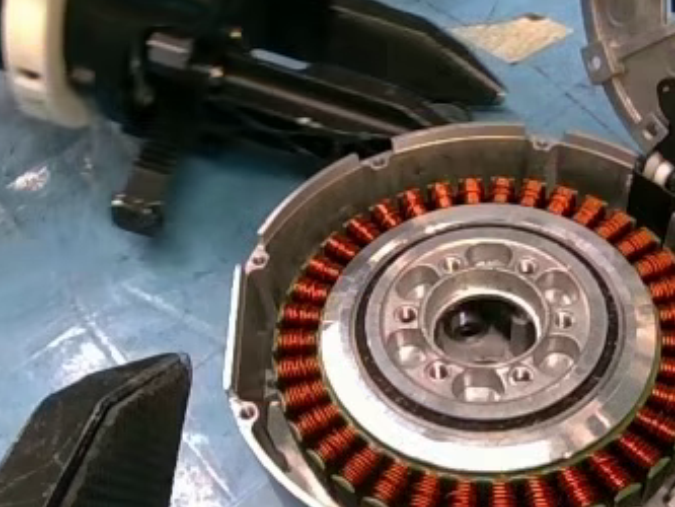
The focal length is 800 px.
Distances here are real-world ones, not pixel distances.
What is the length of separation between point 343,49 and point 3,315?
11.4 cm

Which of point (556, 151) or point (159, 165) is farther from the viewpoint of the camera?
point (159, 165)

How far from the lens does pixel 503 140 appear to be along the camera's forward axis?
17.0 centimetres

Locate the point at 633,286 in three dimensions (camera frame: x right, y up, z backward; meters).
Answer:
(0.054, -0.006, -0.143)

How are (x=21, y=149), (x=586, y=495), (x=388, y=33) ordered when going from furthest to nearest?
(x=21, y=149) > (x=388, y=33) > (x=586, y=495)

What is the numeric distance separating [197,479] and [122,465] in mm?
88

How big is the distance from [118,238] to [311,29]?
0.256 ft

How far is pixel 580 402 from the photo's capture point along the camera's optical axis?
12.9cm

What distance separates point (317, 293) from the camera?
15.6 centimetres

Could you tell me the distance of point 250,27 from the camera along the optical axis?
0.747 feet

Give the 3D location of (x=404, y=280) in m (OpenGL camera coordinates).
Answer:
(0.013, -0.006, -0.153)

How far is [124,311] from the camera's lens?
0.645 feet

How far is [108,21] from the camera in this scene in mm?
184

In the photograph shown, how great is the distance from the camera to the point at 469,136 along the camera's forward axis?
0.171m

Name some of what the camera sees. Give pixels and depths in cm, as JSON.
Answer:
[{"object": "silver-rimmed motor housing", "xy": [489, 359], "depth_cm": 14.7}]

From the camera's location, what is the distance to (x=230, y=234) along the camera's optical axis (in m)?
0.208

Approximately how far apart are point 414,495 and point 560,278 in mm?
50

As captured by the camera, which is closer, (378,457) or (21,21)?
(378,457)
